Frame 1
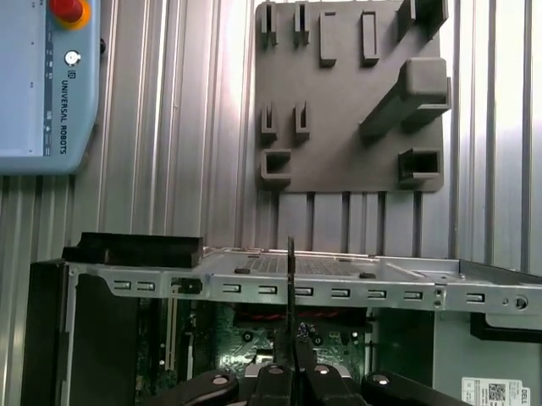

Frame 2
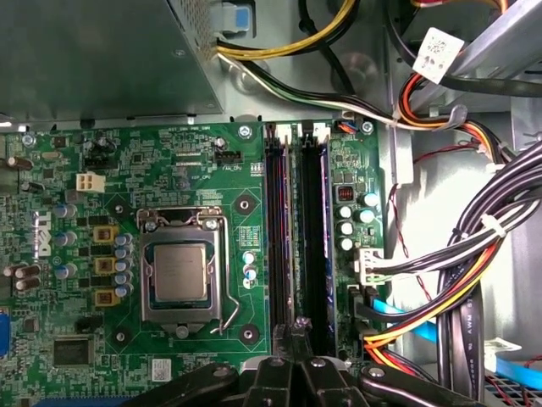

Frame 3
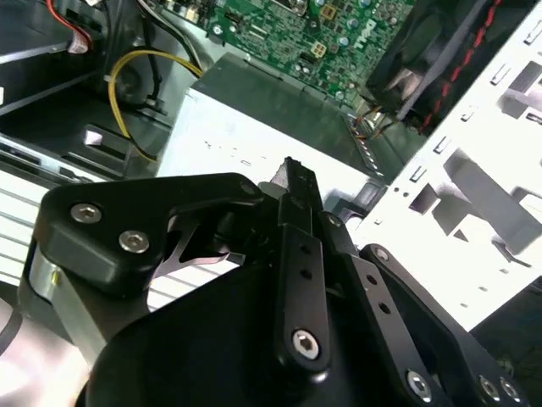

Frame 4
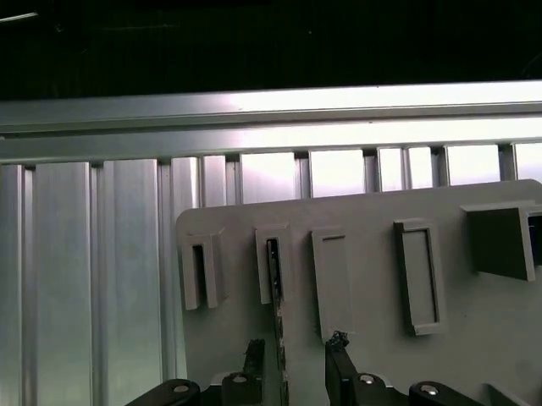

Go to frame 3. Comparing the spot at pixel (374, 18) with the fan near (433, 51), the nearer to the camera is the fan near (433, 51).
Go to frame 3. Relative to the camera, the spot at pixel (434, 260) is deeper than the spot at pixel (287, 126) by 23.5cm.
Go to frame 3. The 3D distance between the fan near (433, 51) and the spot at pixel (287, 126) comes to 9.8cm.
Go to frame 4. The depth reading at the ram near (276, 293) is 16.0cm.
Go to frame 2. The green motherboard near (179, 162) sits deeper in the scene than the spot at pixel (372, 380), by 10.5cm.
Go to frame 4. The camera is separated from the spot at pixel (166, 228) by 19.0cm.
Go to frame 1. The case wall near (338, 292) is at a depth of 20.3cm.
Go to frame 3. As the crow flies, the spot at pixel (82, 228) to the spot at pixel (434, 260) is 47.7cm.
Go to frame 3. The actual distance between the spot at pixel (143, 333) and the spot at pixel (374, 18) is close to 32.3cm.
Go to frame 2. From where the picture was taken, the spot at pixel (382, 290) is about 19.5cm away.
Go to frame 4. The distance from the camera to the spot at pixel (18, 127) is 19.2cm.
